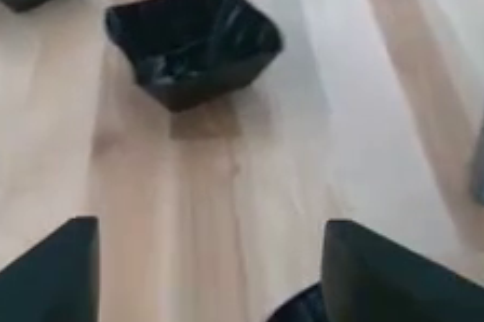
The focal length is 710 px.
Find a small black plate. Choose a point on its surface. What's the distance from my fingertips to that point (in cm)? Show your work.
Where the fingertips would meet: at (218, 251), depth: about 10.9 cm
Small black plate: at (199, 44), depth: about 43.7 cm
Ahead = object depth - fingertip depth = 43.7 - 10.9 = 32.8 cm
Right of the fingertips: about 2.0 cm
Down from the fingertips: about -7.3 cm
Distance = sqrt(ahead^2 + right^2 + down^2) = sqrt(32.8^2 + 2.0^2 + (-7.3)^2) = 33.7 cm
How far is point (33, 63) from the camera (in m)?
0.453
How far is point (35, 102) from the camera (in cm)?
42.2
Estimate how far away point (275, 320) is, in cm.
26.8
